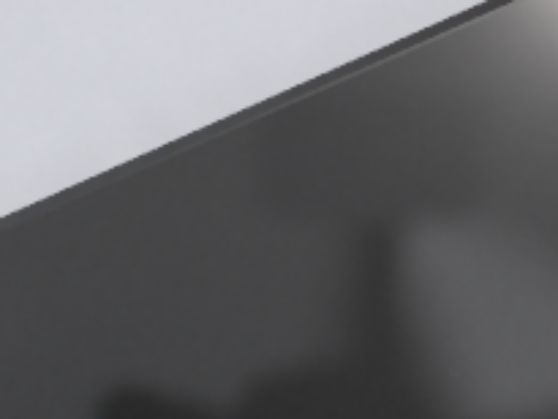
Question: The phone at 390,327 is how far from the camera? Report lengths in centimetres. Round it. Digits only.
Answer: 13

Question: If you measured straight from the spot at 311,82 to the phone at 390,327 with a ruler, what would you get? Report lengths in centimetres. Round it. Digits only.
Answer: 3

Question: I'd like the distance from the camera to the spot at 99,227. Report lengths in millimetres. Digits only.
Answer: 132

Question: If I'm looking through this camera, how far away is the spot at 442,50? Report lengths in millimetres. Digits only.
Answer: 128

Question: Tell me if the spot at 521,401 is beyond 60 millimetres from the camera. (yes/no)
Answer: yes

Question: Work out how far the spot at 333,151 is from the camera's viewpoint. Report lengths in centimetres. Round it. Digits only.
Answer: 13

